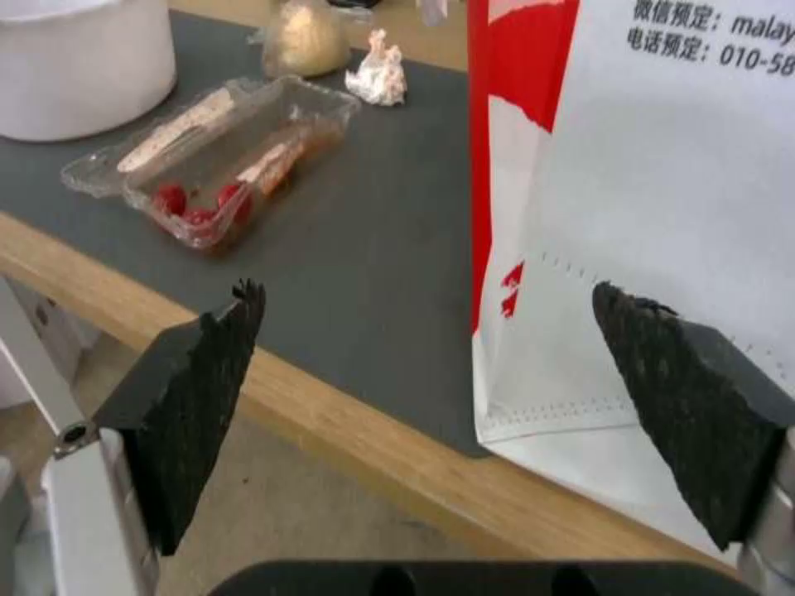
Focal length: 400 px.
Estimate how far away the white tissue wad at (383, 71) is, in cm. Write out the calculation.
Actual span ≈ 5.6 cm
Opposite edges: (363, 59), (407, 86)
Apparent span = √((407 - 363)² + (86 - 59)²) = 52 px
Depth = focal length × actual span / apparent span = 400 × 5.6 / 52 = 43.1 cm
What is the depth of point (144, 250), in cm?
31.9
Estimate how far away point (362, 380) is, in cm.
24.8
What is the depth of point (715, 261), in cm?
13.1
